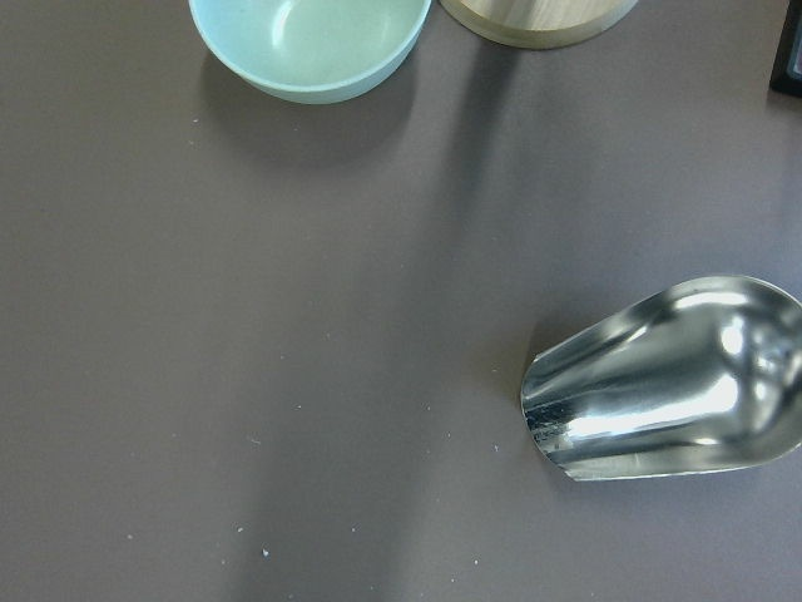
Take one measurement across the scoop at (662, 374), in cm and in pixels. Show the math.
Real span ≈ 9.4 cm
Edge pixels: (656, 294), (670, 476)
Apparent span = √((670 - 656)² + (476 - 294)²) = 183 px
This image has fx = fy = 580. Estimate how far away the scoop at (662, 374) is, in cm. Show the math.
Depth = focal length · real span / apparent span = 580 · 9.4 / 183 = 29.8 cm
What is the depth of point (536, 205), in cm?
34.4
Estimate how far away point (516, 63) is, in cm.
35.7
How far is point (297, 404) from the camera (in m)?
0.336
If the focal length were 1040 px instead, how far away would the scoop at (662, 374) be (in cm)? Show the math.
Depth = focal length · real span / apparent span = 1040 · 9.4 / 183 = 53.4 cm
